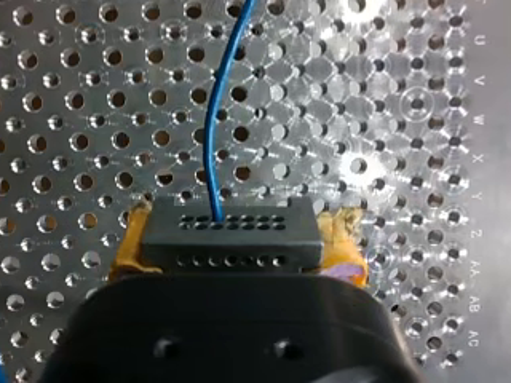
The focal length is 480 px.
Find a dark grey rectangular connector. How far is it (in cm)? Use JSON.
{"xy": [265, 240], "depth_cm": 11.0}
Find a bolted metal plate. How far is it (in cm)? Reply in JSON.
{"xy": [51, 91], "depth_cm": 23.2}
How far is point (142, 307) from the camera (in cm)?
7.9
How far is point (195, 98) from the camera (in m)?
0.239
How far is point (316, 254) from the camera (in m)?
0.110
